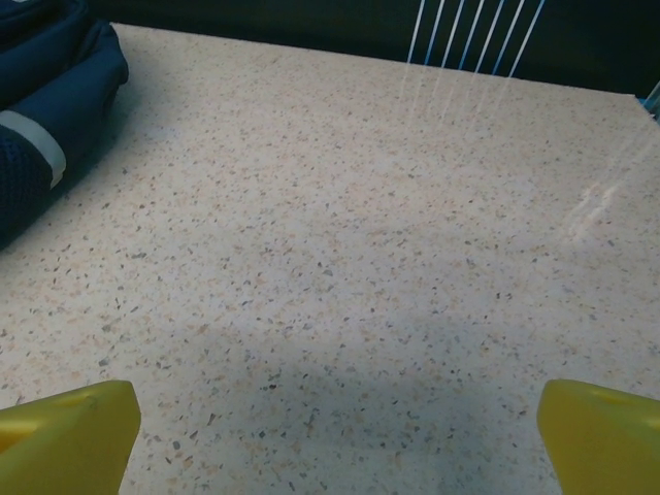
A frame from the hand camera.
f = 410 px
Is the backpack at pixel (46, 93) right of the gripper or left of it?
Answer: left
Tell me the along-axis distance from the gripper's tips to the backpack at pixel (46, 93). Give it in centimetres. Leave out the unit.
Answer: 15.4
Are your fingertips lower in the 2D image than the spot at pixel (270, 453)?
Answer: no
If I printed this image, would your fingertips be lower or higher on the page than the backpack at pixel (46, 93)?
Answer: lower
